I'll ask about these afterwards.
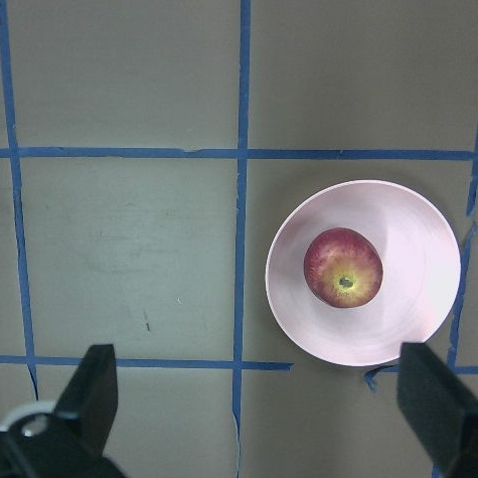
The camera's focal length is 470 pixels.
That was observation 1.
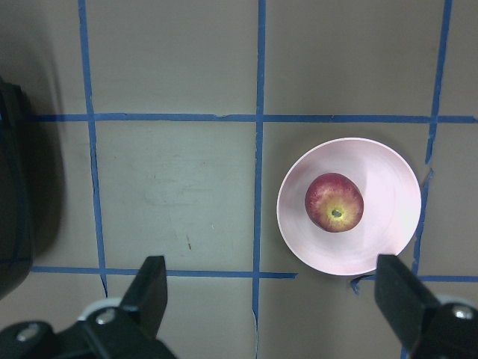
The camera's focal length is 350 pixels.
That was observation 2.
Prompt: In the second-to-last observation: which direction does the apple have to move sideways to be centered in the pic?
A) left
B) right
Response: A) left

